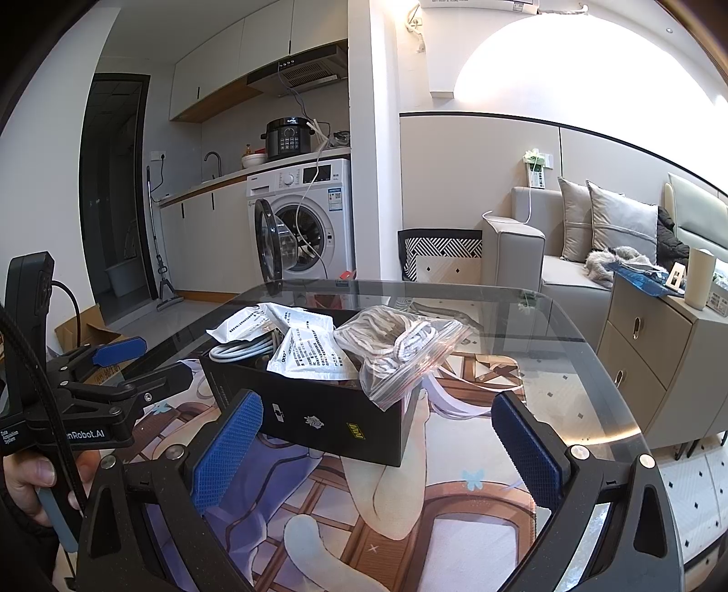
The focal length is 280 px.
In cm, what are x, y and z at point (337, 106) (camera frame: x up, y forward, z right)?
(144.7, 152.7, -27.6)

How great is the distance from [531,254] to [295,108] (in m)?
1.90

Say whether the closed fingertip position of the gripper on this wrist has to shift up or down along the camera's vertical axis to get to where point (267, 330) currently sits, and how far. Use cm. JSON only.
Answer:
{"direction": "up", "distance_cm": 2.4}

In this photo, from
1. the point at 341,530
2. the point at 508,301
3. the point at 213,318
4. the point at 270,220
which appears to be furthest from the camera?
the point at 270,220

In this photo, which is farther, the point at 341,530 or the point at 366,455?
the point at 366,455

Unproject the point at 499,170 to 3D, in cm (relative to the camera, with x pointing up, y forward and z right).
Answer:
(88.2, 142.0, 74.2)

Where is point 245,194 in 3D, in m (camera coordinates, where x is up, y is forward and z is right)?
(0.733, 1.439, -0.802)

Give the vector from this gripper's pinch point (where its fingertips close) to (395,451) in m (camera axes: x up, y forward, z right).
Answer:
(-0.059, 0.050, 0.011)

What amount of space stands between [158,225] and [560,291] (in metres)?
2.76

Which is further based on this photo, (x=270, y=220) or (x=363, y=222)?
(x=363, y=222)

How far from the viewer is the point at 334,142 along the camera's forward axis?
124.7 cm

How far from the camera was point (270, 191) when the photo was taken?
1.28m

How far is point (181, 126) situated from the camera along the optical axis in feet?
5.31

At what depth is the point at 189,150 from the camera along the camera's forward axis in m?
1.79

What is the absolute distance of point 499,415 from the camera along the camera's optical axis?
0.09 metres

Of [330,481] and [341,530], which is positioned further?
[330,481]

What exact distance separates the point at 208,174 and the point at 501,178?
2.42 meters

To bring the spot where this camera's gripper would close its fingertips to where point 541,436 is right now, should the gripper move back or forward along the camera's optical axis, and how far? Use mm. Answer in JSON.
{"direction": "back", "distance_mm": 61}

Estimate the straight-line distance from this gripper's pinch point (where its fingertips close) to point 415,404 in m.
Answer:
0.13

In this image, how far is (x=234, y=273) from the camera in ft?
5.64

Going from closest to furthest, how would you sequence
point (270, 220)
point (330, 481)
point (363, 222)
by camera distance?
point (330, 481) → point (270, 220) → point (363, 222)

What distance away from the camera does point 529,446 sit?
70 millimetres

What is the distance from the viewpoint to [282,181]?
49.08 inches

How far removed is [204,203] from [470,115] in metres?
1.85

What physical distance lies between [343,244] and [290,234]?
0.27m

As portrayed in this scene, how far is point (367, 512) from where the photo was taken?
15.2cm

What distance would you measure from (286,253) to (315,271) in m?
0.25
